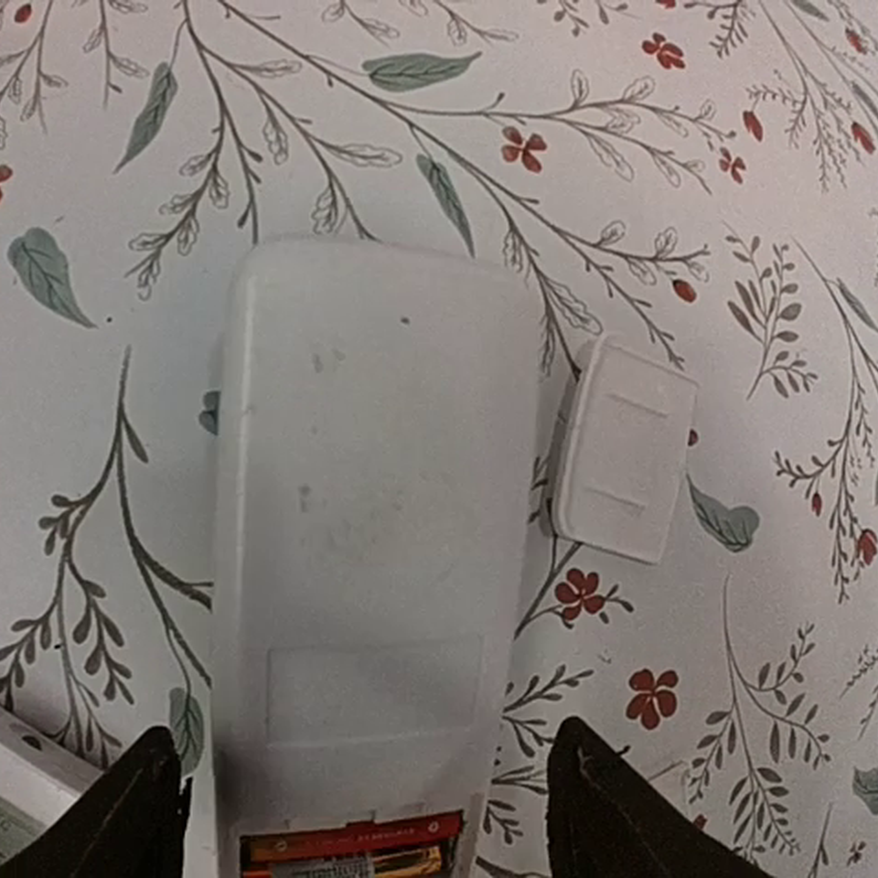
- Tell me the horizontal and vertical moves to align the end effector with the little white plastic battery lid. Tell me briefly.
- That's 6.3 centimetres right and 2.4 centimetres up.
- How far off is the long white plastic remote control from the hand's fingertips? Tell me briefly.
- It's 4.0 centimetres.
- How far should I advance the hand so its fingertips are level with the little white plastic battery lid? Tell me briefly.
- 6.4 centimetres or so.
